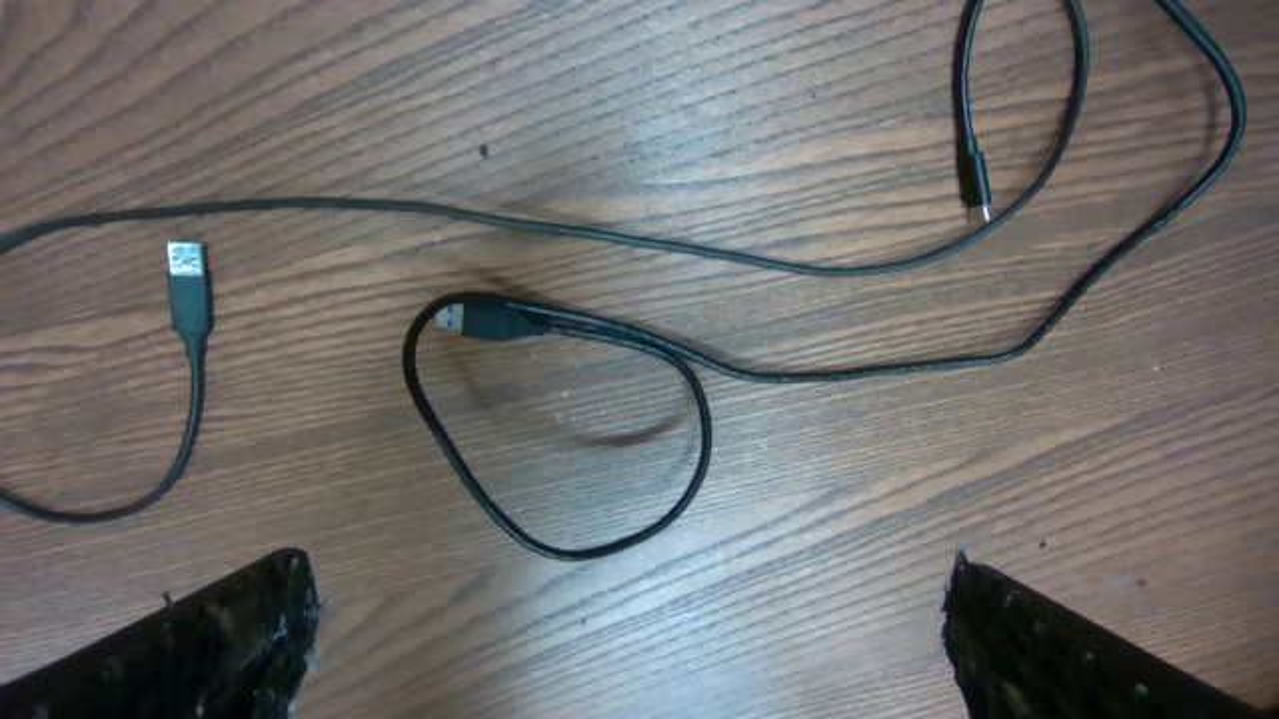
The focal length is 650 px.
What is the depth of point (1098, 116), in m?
0.284
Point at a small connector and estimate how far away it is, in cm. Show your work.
Position in the image: (188, 278)
Edge pixels: (185, 243), (195, 356)
Size in pixels = √((195 − 185)² + (356 − 243)²) = 113 px
True size ≈ 4.9 cm
Depth = focal length × true size / size in pixels = 650 × 4.9 / 113 = 28.2 cm
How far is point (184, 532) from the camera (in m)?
0.303
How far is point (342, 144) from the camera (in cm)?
26.7
